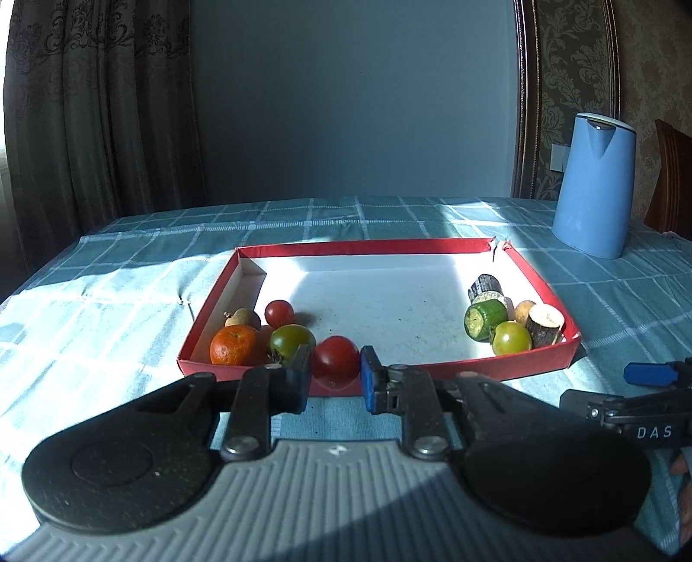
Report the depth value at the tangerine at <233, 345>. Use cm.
Approximately 21.6 cm.
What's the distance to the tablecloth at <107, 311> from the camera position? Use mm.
Approximately 303 mm.
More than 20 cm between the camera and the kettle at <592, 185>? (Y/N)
Y.
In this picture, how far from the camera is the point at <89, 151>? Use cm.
Approximately 65.4 cm.
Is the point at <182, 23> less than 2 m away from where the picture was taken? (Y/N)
Y.
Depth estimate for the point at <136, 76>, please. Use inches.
Approximately 32.7 in.
